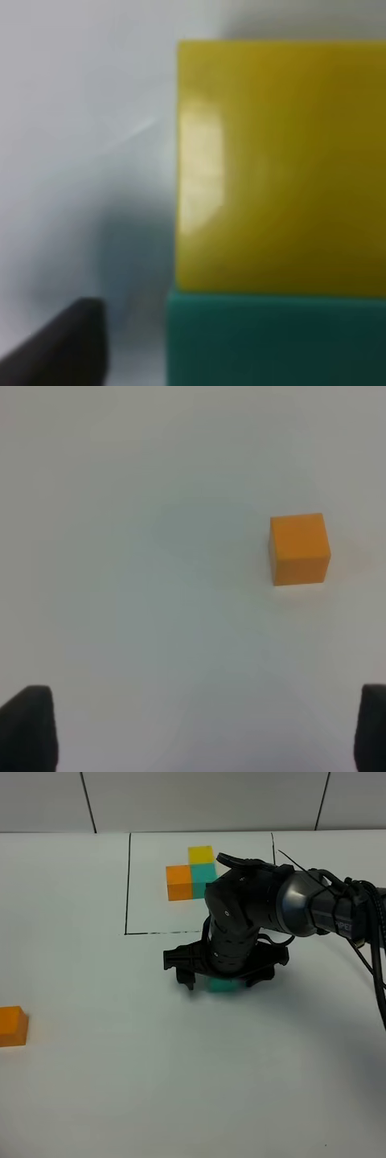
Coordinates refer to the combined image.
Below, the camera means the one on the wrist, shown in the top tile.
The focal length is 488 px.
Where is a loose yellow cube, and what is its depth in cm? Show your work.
Position in the image: (309, 169)
Opposite edges: (312, 293), (315, 41)
Size in the image = sqrt((315 - 312)**2 + (293 - 41)**2) = 252 px
Physical size ~ 4.7 cm
Depth = focal length * physical size / size in the image = 488 * 4.7 / 252 = 9.1 cm
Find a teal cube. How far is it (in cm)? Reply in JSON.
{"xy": [285, 338], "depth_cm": 9.7}
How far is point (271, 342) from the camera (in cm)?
9.8
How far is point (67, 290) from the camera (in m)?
0.133
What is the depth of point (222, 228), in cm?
9.5
